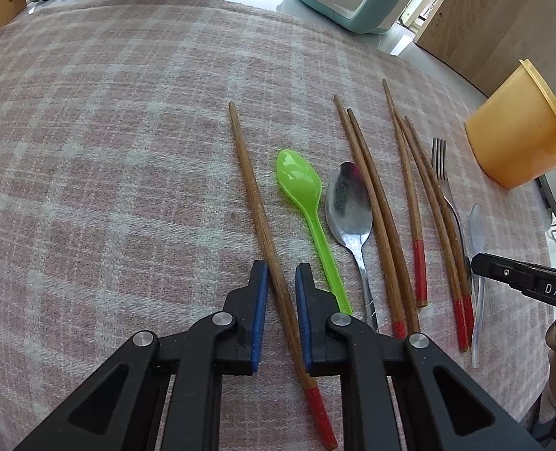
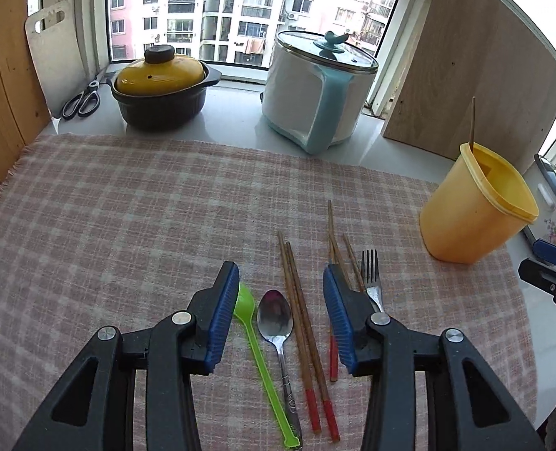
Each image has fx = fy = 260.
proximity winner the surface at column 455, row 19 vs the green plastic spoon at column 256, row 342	The green plastic spoon at column 256, row 342.
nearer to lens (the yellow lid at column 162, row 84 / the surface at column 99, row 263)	The surface at column 99, row 263.
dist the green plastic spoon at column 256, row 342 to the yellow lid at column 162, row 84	13 in.
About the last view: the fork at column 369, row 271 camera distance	11 in.
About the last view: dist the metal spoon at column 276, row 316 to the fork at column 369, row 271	5 in.
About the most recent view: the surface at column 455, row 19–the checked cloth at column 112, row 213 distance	25 in.
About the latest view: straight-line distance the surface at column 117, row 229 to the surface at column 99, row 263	2 in.
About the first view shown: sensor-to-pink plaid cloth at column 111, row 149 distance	5 in.
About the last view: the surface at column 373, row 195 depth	14 in.
